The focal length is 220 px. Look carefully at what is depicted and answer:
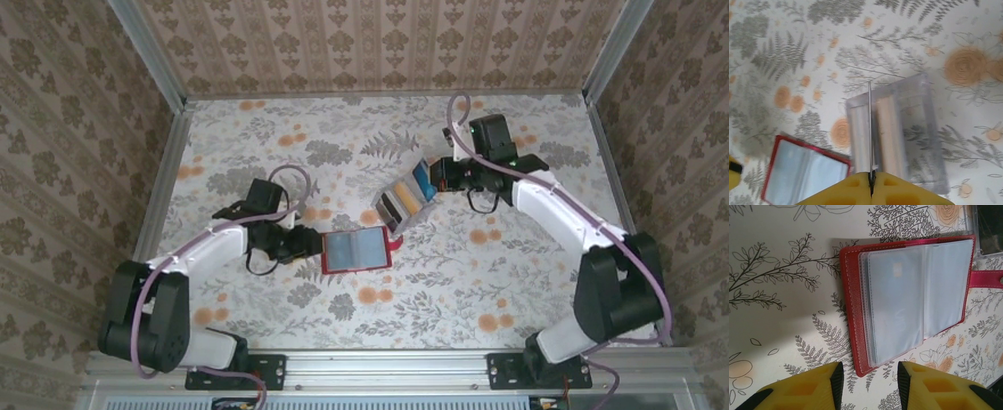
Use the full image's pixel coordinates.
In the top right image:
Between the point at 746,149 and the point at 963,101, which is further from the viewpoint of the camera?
the point at 746,149

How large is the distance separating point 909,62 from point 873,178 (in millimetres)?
209

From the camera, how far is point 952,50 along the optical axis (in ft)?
0.806

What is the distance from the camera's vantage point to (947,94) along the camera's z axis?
23.8 centimetres

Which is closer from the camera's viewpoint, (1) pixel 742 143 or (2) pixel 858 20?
(2) pixel 858 20

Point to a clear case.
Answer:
(927,151)

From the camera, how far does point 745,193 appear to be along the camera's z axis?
370mm

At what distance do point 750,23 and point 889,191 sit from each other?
1.733 ft

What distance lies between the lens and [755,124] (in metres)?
0.395

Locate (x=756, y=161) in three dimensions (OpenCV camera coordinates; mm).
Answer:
(-190, 103, 373)

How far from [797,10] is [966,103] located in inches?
13.50

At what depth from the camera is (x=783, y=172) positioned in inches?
12.83

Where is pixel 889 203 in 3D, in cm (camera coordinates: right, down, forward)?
(0.8, 3.3, 7.0)

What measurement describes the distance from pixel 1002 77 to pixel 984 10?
8.1 centimetres

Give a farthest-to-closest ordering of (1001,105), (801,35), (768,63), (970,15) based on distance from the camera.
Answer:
(768,63), (801,35), (970,15), (1001,105)

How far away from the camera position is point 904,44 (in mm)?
277

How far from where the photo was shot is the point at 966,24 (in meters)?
0.243

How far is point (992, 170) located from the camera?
204 mm
